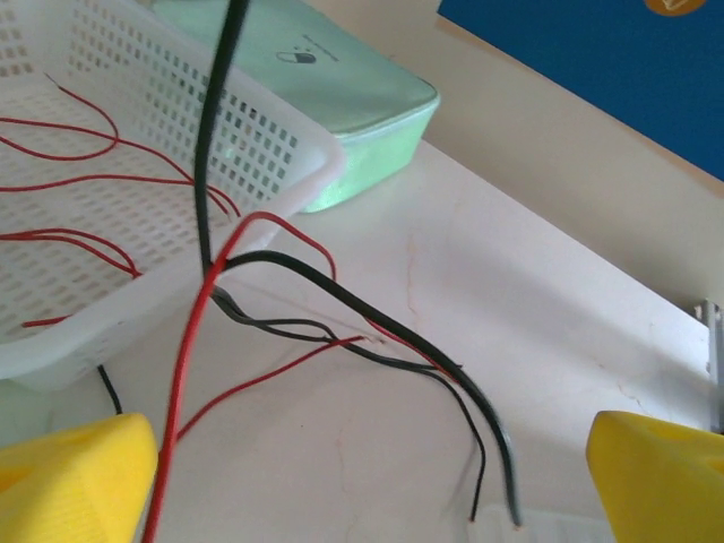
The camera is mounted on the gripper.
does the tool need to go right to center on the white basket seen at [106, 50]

no

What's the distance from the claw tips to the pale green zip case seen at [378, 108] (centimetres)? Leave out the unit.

37.8

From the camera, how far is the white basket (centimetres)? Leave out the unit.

38.4

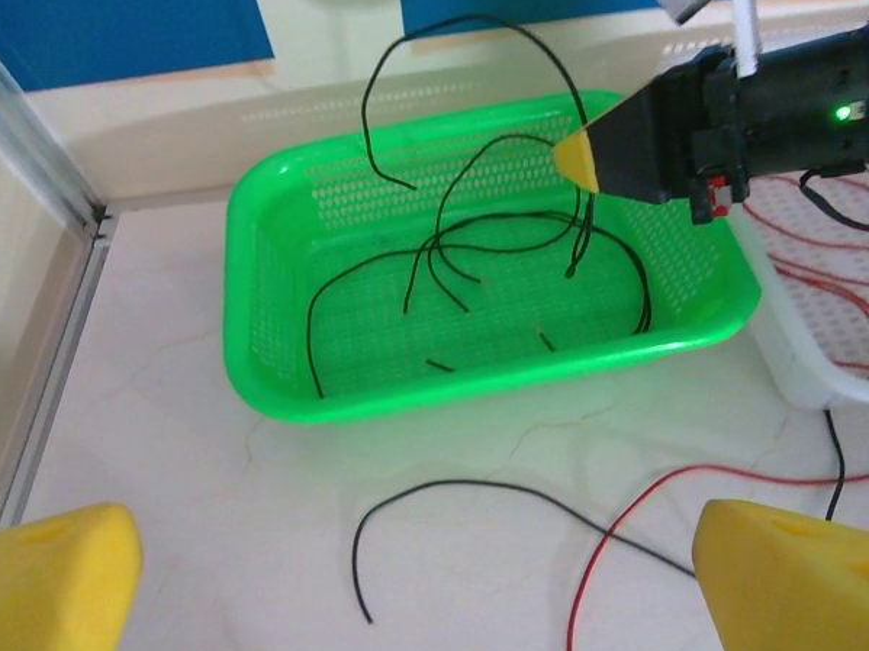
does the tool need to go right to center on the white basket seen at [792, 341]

yes

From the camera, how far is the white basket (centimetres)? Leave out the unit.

34.3

